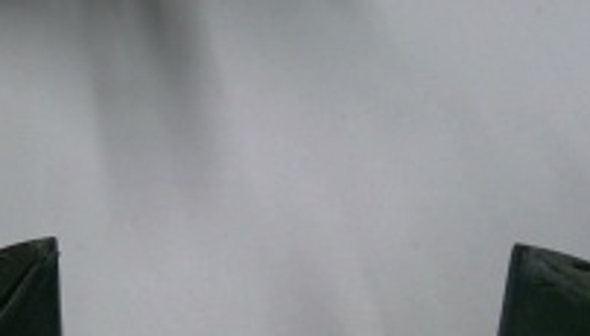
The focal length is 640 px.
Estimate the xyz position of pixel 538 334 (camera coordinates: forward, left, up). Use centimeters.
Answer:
(9.1, -3.4, -2.3)

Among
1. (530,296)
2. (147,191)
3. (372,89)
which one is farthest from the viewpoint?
(372,89)

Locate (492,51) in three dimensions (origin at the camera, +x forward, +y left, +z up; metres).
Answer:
(0.278, -0.079, 0.047)

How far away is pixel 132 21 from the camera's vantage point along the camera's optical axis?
301mm

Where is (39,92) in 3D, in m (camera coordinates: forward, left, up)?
(0.279, 0.116, 0.035)

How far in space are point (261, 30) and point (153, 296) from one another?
134mm

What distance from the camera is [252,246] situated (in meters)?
0.231

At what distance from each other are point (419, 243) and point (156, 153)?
10.9 cm

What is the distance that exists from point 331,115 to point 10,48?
15.8 centimetres

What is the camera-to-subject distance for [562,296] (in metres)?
0.087

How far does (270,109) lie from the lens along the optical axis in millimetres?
267

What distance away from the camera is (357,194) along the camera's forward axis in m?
0.241

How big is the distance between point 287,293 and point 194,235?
4.3cm

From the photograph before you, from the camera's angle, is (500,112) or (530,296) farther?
(500,112)

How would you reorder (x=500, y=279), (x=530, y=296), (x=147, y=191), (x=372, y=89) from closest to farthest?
1. (x=530, y=296)
2. (x=500, y=279)
3. (x=147, y=191)
4. (x=372, y=89)

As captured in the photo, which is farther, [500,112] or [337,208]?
[500,112]

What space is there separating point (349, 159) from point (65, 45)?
146mm

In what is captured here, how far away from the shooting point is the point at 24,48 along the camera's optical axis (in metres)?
0.295

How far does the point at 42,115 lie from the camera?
10.67 inches

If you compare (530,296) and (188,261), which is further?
(188,261)

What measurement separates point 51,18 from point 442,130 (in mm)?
191

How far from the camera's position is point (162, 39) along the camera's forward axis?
29.3 centimetres

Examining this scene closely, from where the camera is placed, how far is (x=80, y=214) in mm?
242
